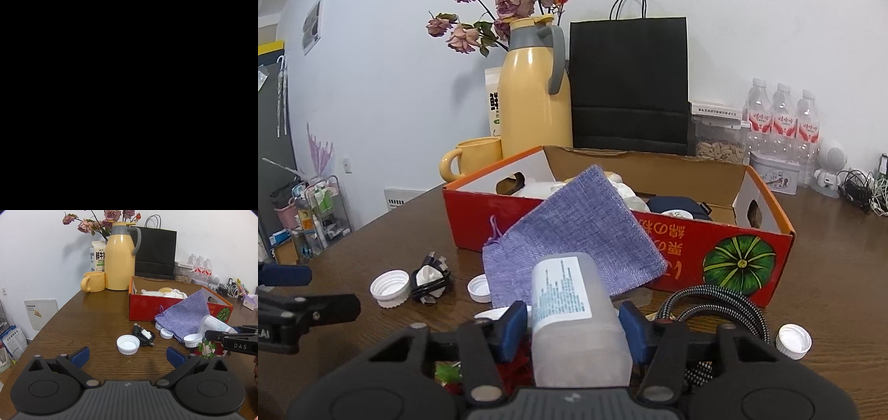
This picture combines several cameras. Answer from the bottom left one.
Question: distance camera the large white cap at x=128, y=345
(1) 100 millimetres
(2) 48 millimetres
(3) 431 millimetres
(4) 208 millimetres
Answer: 4

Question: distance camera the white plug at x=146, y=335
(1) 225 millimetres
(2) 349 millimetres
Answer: 1

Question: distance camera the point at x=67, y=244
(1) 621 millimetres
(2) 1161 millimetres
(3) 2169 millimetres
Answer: 1

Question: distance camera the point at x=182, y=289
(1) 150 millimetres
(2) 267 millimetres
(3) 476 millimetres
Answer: 3

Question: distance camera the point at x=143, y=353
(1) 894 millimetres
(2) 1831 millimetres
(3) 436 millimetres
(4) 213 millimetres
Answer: 4

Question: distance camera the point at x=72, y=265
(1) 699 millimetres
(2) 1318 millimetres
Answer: 1

